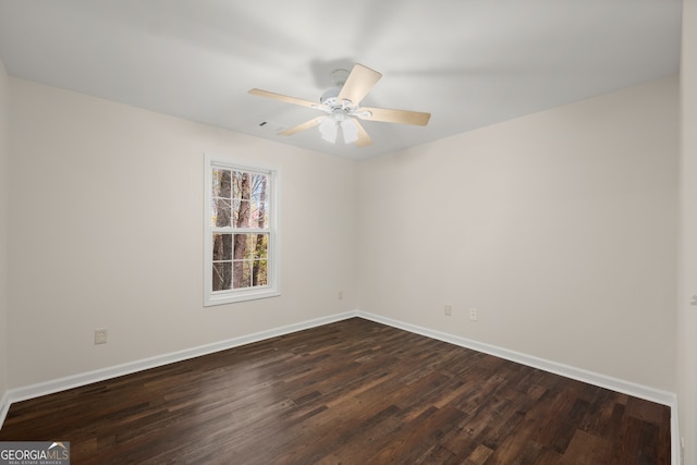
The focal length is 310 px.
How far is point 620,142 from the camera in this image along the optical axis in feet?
8.23

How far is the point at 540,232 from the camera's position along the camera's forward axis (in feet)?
9.63

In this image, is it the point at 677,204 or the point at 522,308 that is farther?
the point at 522,308

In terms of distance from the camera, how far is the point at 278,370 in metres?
2.85

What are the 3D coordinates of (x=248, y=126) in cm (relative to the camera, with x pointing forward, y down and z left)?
(335, -114, 108)

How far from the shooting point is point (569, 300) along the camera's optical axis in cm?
276

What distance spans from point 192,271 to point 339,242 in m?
2.05

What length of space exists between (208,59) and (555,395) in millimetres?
3551

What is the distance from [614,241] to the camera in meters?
2.53

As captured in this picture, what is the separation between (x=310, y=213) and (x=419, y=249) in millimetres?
1537

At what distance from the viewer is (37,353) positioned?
2.40 metres

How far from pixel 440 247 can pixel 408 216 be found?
2.03ft

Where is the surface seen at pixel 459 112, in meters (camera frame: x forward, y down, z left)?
(2.96, -1.14, -1.06)

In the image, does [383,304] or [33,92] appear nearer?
[33,92]

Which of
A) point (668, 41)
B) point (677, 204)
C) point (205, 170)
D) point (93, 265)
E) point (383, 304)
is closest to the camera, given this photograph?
point (668, 41)

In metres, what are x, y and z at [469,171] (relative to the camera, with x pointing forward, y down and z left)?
(3.48, -0.69, -1.37)

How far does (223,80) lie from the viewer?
7.76 feet

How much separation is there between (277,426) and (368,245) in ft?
9.61

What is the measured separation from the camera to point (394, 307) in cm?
427

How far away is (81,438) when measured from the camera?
1874 mm

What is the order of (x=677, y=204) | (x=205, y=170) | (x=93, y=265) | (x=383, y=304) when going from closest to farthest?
(x=677, y=204) → (x=93, y=265) → (x=205, y=170) → (x=383, y=304)

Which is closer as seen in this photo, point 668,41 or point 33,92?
point 668,41

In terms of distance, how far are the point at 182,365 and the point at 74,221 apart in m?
1.58
